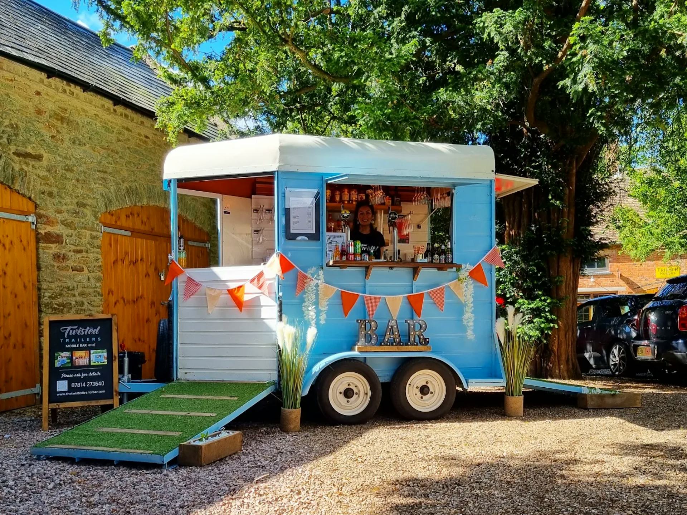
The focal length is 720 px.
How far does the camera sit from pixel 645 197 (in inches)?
816

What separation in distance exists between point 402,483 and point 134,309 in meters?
6.72

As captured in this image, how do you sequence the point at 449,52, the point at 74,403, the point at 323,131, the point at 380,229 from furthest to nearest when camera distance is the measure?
the point at 323,131 > the point at 449,52 > the point at 380,229 > the point at 74,403

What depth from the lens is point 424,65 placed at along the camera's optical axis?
10.9 meters

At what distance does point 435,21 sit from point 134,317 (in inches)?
242

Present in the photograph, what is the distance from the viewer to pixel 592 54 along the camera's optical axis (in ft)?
26.6

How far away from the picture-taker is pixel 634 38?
328 inches

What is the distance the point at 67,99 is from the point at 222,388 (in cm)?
483

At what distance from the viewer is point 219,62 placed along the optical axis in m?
10.7

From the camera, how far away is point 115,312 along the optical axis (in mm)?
10164

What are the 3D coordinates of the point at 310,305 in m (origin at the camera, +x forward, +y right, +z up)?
(7.57, -0.35, -0.51)

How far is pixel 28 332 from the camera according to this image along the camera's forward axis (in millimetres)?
8664

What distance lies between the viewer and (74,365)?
24.2 feet

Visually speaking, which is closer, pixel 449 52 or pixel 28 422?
pixel 28 422

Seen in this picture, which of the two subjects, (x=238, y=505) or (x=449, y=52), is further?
(x=449, y=52)

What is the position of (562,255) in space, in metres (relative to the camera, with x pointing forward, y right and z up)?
(11.08, 3.37, 0.04)

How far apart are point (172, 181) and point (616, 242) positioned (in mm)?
22326

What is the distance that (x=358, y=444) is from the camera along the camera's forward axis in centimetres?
626

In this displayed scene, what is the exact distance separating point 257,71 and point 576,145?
4.76m

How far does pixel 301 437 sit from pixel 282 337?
1.02 meters

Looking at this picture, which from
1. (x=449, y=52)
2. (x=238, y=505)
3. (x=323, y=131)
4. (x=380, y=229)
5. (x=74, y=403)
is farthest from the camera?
(x=323, y=131)

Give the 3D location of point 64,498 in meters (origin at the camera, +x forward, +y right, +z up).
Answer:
(4.71, -1.83, -1.58)
